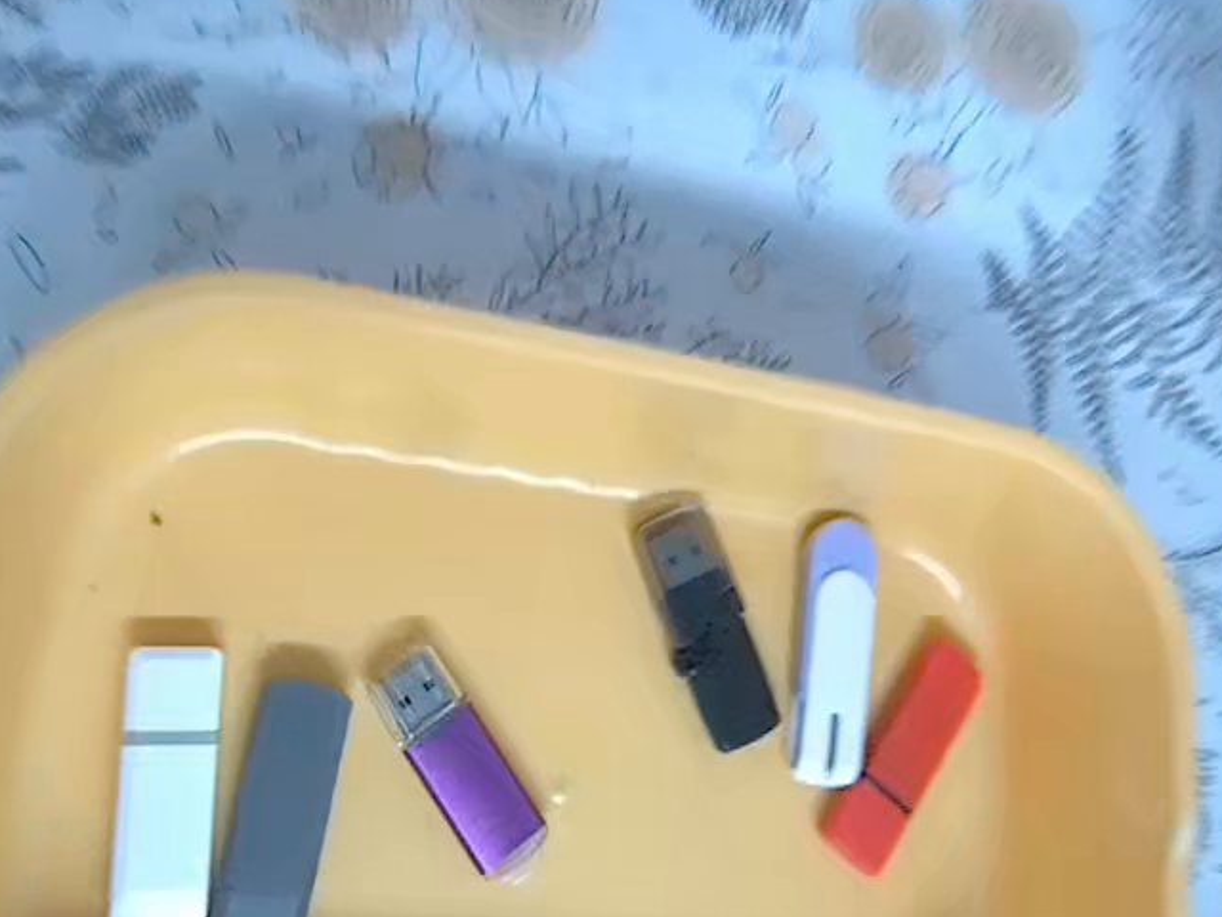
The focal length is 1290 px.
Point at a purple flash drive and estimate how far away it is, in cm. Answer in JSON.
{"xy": [445, 738], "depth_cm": 27.8}
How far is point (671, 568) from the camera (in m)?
0.302
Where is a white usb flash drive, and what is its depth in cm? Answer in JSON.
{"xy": [178, 675], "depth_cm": 26.1}
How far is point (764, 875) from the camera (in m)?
0.301
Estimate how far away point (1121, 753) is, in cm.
29.6
